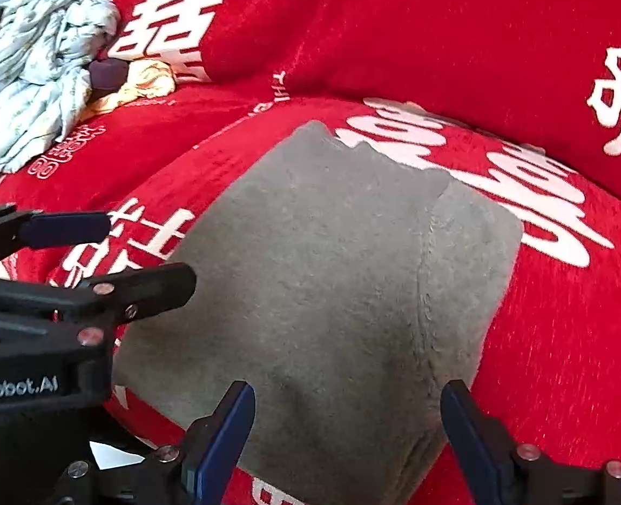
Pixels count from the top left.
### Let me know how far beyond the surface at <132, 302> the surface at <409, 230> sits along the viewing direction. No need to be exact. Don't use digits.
Ten centimetres.

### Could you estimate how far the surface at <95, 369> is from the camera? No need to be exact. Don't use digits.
Six centimetres.

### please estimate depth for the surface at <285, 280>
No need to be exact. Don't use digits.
Eighteen centimetres.

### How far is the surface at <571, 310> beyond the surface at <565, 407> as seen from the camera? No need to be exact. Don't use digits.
Five centimetres.

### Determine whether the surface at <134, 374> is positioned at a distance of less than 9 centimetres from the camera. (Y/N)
N.

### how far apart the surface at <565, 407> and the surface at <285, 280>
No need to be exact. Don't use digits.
Twenty centimetres.

